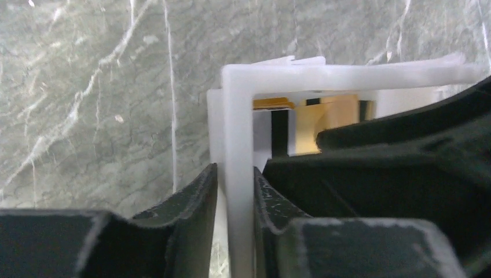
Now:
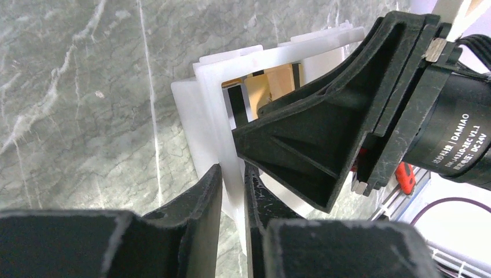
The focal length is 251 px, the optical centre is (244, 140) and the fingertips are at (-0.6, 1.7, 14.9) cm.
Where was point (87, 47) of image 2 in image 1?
[111, 71]
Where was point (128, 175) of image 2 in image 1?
[141, 206]
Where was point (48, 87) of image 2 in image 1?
[70, 109]
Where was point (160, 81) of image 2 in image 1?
[184, 108]
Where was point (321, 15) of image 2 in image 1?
[378, 39]
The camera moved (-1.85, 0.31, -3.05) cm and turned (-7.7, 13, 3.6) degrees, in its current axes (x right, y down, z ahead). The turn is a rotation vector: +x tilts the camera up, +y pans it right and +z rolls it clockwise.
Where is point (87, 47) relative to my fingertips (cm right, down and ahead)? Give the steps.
Same point in image 1: (111, 71)
Lens distortion: small
Corrected for the turn = (111, 71) rotated by (7.7, -13, -3.6) degrees = (10, 30)
Parallax in x = 10 - 87 = -77 px
Pixels from centre = 10 - 244 = -234 px
Depth = (focal length * move right - pixels from centre * move ahead) / parallax = (251 * (-1.85) - (-234) * (-3.05)) / (-77) = (-464.35 - 713.7) / (-77) = -1178.05 / (-77) = 15.3 cm
Right of the camera ≈ -9.8 cm
Down from the camera ≈ -5.7 cm
Offset = (right, down, depth) - fingertips = (-9.8, -5.7, 15.3) - (-0.6, 1.7, 14.9) = (-9.2, -7.4, 0.4) cm
Between the fingers? no
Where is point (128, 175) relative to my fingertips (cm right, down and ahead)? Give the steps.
Same point in image 1: (141, 206)
Lens distortion: small
Corrected for the turn = (141, 206) rotated by (7.7, -13, -3.6) degrees = (75, 186)
Parallax in x = 75 - 128 = -53 px
Pixels from centre = 75 - 244 = -169 px
Depth = (focal length * move right - pixels from centre * move ahead) / parallax = (251 * (-1.85) - (-169) * (-3.05)) / (-53) = (-464.35 - 515.45) / (-53) = -979.8 / (-53) = 18.5 cm
Right of the camera ≈ -8.7 cm
Down from the camera ≈ 2.6 cm
Offset = (right, down, depth) - fingertips = (-8.7, 2.6, 18.5) - (-0.6, 1.7, 14.9) = (-8.1, 0.9, 3.6) cm
Between the fingers? no
